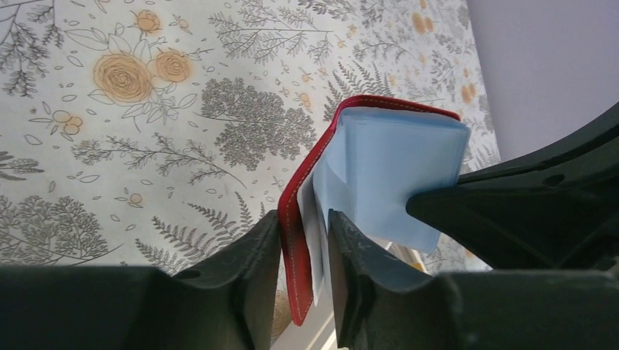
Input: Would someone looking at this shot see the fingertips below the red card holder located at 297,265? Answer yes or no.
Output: No.
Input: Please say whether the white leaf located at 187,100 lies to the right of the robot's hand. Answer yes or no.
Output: No.
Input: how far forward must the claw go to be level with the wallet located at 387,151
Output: 4.2 cm.
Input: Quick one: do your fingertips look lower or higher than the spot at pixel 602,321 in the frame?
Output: Higher.
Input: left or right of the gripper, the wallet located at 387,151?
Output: Right.
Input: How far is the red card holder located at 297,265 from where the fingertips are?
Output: 2.2 cm.
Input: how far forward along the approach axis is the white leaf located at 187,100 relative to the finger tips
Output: 14.2 cm.
